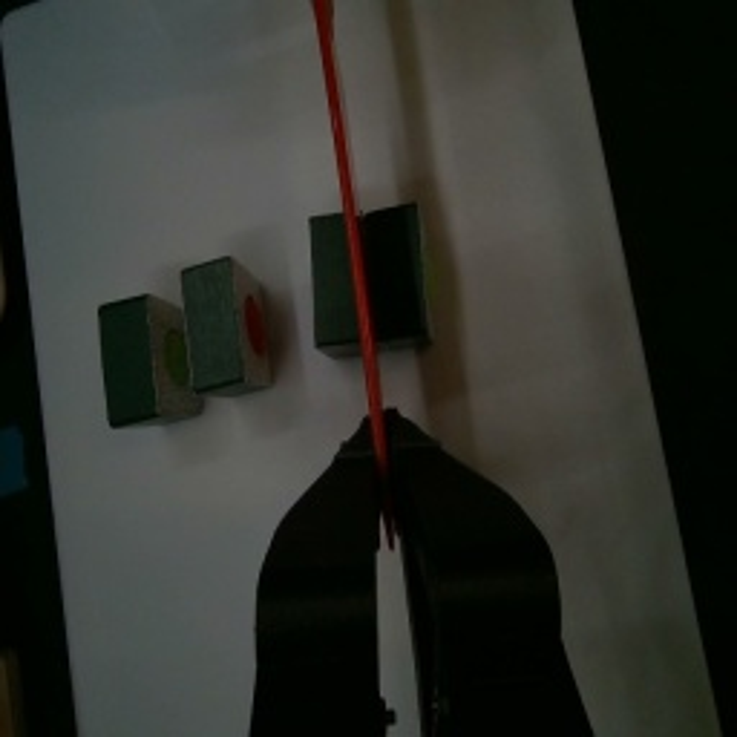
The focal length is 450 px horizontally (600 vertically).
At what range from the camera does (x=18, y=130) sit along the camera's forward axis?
0.20m

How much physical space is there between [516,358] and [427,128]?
0.08 metres

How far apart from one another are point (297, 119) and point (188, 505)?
0.13 m

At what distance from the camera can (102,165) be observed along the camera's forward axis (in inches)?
7.87

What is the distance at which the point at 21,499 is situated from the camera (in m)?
0.20

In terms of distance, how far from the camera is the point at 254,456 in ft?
0.63

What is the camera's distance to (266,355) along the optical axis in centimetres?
18.1

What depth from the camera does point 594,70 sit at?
180 mm

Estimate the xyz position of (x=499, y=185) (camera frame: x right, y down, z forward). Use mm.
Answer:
(53, -57, 182)

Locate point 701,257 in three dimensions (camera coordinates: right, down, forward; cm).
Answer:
(12.9, -3.4, 17.4)

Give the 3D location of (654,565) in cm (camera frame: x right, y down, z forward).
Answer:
(11.1, 5.6, 17.4)

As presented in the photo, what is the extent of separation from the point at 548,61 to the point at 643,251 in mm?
69

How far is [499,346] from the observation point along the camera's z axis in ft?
0.59

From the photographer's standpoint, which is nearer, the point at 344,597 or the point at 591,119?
the point at 344,597

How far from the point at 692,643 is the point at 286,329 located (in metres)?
0.18

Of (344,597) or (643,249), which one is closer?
(344,597)

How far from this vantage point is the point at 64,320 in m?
0.20

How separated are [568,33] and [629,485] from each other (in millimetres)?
138

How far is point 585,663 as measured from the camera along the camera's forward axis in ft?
0.58

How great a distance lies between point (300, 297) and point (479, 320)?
74mm
